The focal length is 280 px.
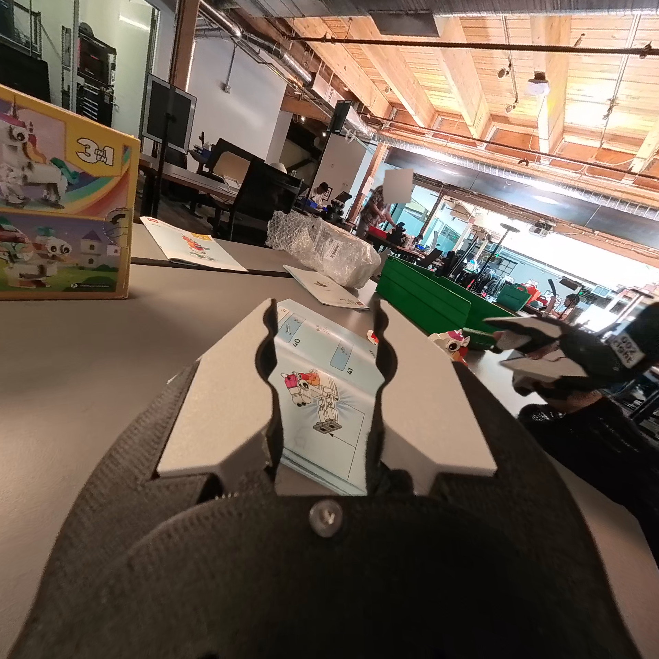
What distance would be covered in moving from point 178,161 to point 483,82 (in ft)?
16.01

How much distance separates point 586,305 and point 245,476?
22.295 feet

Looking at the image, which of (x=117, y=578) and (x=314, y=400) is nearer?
(x=117, y=578)

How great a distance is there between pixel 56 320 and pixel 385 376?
258 mm

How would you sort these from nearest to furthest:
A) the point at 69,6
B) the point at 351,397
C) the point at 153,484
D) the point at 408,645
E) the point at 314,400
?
1. the point at 408,645
2. the point at 153,484
3. the point at 314,400
4. the point at 351,397
5. the point at 69,6

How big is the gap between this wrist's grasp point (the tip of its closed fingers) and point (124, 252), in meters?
0.22

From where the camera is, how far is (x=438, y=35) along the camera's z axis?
248.5 cm

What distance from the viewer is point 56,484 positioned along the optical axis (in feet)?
0.42

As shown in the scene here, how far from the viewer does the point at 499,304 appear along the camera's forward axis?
3655 mm

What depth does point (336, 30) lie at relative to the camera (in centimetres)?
399.4

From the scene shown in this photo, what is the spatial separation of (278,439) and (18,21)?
21.590ft

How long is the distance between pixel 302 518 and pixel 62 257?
28.4 cm

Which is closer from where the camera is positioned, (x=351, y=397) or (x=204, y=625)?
(x=204, y=625)

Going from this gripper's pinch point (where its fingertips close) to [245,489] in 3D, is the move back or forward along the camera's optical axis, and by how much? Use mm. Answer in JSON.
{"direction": "back", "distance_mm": 94}

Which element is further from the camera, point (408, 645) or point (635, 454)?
point (635, 454)

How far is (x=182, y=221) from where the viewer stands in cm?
338.0

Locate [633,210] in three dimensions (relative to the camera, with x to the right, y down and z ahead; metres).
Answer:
(4.665, -1.818, 4.239)

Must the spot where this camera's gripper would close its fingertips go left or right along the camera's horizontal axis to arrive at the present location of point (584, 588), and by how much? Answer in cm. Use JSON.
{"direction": "right", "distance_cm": 4.2}

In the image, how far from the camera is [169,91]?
1.55m

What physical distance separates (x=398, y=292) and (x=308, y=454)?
0.56 m

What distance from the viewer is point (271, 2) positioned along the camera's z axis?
3.20 meters

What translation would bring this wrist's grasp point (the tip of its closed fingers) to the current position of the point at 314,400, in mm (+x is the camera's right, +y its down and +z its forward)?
(-13, 75, 80)

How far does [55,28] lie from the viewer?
3741 millimetres

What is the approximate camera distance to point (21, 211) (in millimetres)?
192

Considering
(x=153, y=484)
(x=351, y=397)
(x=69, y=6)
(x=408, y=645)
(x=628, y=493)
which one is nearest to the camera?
(x=408, y=645)

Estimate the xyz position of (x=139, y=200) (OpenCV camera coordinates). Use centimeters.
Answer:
(-211.5, -142.9, 307.3)

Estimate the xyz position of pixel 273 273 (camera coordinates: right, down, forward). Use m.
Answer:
(-0.111, -0.109, 0.542)
